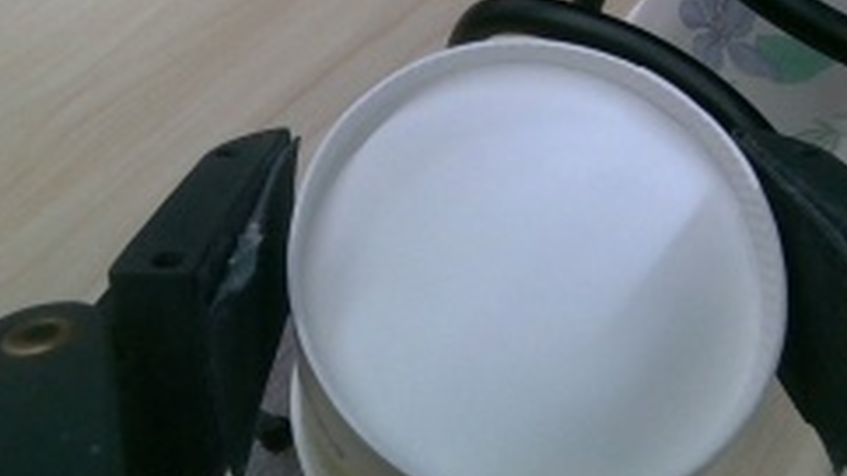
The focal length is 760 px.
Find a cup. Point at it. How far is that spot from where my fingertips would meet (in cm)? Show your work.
Where the fingertips would meet: pixel (502, 183), depth ~ 11.4 cm
Cup: pixel (537, 295), depth ~ 8.0 cm
Ahead = object depth - fingertip depth = 8.0 - 11.4 = -3.4 cm
Right of the fingertips ~ 0.1 cm
Down from the fingertips ~ 1.0 cm
Distance = sqrt(ahead**2 + right**2 + down**2) = sqrt((-3.4)**2 + 0.1**2 + 1.0**2) = 3.5 cm
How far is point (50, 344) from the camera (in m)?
0.07
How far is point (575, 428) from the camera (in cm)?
7.3
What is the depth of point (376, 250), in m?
0.08
